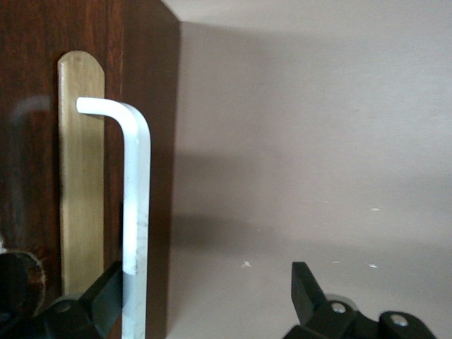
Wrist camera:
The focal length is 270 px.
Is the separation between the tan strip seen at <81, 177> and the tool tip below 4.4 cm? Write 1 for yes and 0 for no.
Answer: 0
